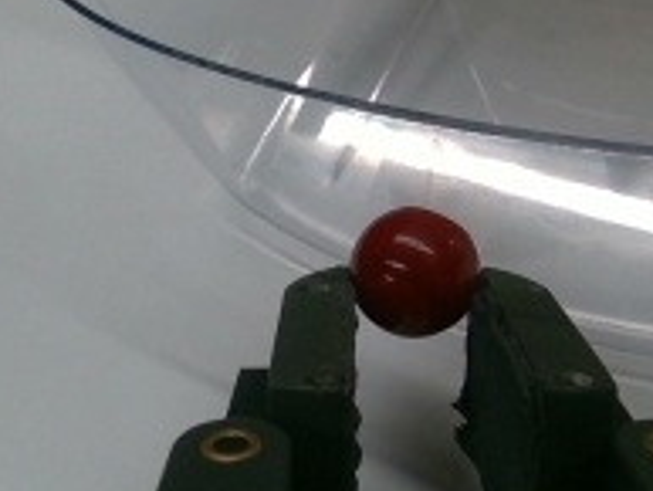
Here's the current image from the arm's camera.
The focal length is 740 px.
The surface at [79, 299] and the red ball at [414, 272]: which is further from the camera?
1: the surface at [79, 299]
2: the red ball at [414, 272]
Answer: 1
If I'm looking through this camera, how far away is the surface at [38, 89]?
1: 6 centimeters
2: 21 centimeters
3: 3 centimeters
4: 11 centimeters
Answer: 2
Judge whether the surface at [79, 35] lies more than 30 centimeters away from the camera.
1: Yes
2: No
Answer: 2
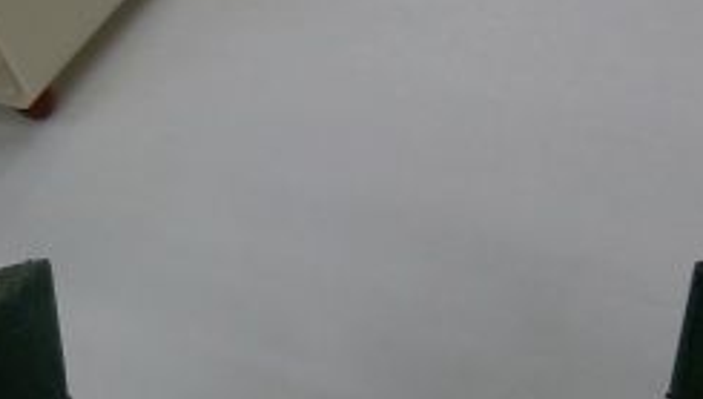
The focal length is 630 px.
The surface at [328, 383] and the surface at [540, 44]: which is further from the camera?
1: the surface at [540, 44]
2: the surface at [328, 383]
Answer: 1
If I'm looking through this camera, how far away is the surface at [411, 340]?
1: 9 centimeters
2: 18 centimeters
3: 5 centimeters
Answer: 2
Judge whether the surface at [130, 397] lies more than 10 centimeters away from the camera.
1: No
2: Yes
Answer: 2
